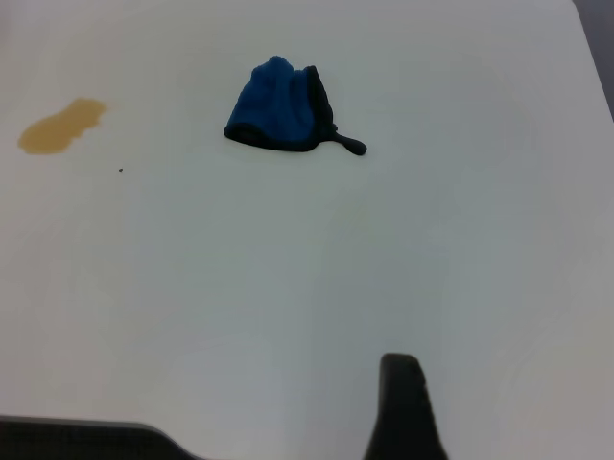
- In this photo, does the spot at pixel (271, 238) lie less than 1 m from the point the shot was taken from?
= yes
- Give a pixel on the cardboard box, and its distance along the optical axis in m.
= no cardboard box in view
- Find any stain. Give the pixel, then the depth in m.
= (61, 126), 0.617 m
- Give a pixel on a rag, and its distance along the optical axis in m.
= (278, 117), 0.616 m
